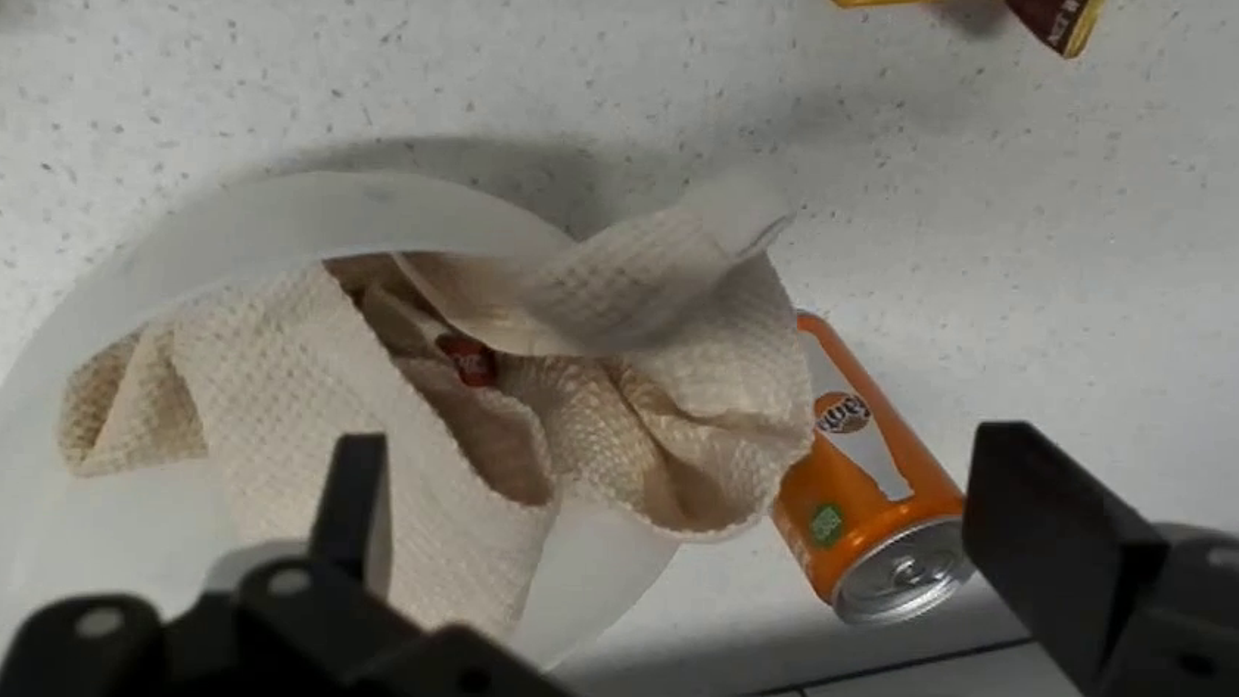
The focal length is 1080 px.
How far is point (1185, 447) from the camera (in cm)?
54.9
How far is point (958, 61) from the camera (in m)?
0.344
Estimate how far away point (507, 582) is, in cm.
27.4
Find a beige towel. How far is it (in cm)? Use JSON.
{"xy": [640, 404], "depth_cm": 29.9}
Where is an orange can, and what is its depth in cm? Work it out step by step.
Location: (869, 507)
Opposite edges: (779, 529), (907, 427)
Size in pixels = √((907 − 779)² + (529 − 427)²) = 164 px
True size ≈ 5.3 cm
Distance = focal length × true size ÷ size in pixels = 1080 × 5.3 ÷ 164 = 34.9 cm
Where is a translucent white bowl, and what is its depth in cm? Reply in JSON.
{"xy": [58, 537], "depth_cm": 28.2}
